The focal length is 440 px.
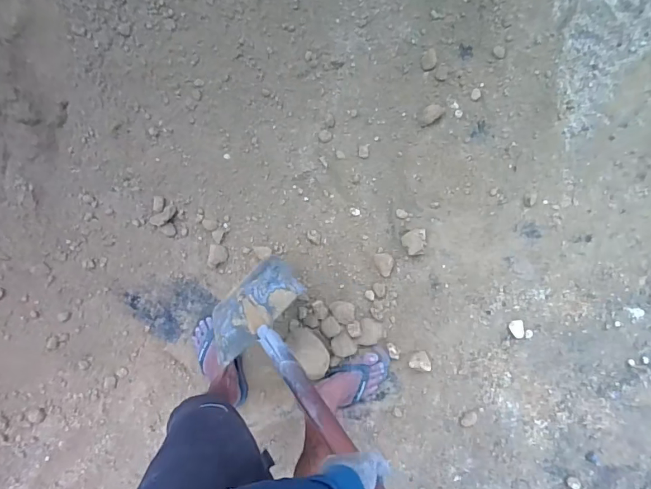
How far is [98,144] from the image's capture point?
106.7 cm

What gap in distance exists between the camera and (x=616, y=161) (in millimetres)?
1131

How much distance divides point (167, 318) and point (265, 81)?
2.175ft

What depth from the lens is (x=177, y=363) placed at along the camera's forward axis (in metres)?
1.16

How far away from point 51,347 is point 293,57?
3.165ft

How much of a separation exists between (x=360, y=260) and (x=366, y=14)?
2.013 feet

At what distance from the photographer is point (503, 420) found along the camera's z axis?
44.18 inches

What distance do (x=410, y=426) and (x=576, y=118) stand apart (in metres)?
0.91

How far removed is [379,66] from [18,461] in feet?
4.52

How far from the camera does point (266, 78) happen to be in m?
1.07

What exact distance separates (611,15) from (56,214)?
1.51 m

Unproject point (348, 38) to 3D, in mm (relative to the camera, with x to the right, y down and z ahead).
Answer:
(58, -511, 1089)

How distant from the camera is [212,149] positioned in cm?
107.9

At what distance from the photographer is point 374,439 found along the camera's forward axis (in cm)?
114.2

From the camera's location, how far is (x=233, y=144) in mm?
1086

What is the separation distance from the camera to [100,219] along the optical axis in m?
1.14

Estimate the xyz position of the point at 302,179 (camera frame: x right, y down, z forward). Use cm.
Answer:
(-6.1, -17.0, 114.1)

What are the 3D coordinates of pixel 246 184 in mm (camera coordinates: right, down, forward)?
(-202, -153, 1115)
